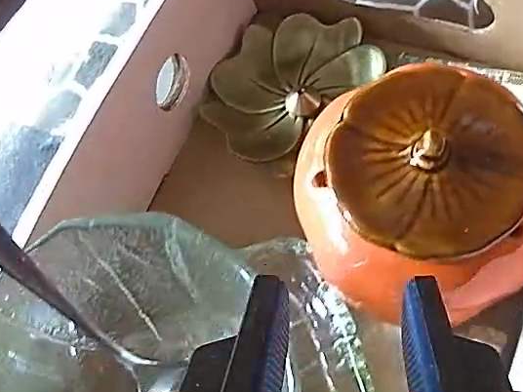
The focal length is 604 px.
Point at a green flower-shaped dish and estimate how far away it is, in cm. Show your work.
Location: (287, 88)
Endpoints: (223, 138), (349, 16)
Span in the image = √((349 − 223)² + (138 − 16)²) = 175 px
Real span ≈ 8.1 cm
Distance from the camera = focal length × real span / span in the image = 604 × 8.1 / 175 = 28.0 cm
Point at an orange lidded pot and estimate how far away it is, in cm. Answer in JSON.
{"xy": [428, 190], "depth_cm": 17.6}
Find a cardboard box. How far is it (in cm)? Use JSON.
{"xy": [111, 141], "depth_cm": 21.8}
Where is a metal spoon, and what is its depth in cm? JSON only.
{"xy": [4, 253], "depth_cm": 14.9}
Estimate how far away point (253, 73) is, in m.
0.280
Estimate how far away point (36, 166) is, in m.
0.276
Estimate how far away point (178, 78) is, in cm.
25.2
